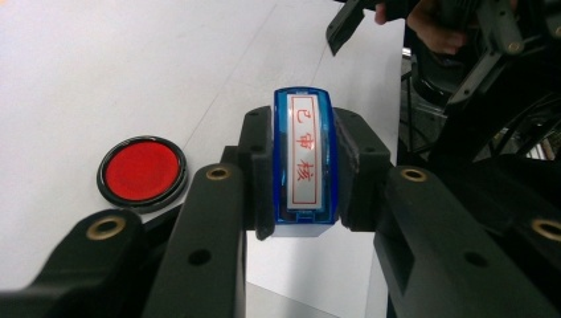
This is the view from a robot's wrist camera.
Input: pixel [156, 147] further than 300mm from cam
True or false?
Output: false
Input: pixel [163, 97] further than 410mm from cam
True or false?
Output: false
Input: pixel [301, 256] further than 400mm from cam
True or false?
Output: false
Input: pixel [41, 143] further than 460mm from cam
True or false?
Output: false
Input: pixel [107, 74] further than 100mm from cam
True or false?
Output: true
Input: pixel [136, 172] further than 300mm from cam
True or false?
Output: false
